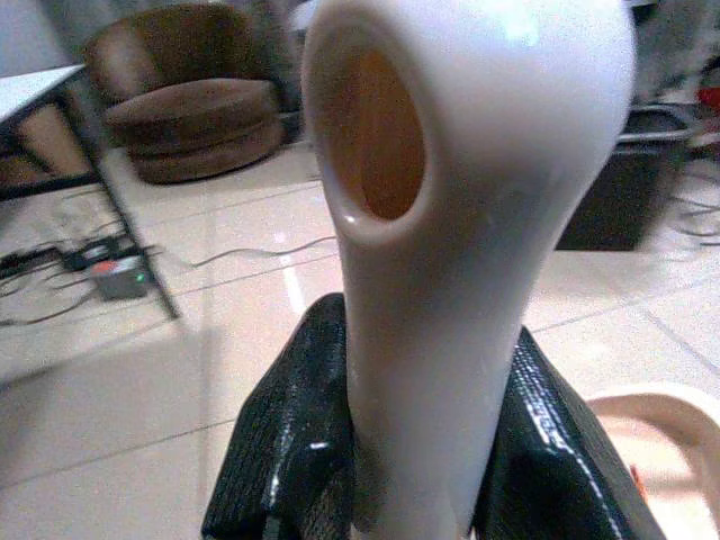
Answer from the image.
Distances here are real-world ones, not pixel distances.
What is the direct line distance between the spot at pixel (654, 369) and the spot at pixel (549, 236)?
My estimate is 103 centimetres.
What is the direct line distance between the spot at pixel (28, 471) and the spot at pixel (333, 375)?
My estimate is 112 centimetres.
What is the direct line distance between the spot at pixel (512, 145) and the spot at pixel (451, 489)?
My estimate is 5 centimetres.
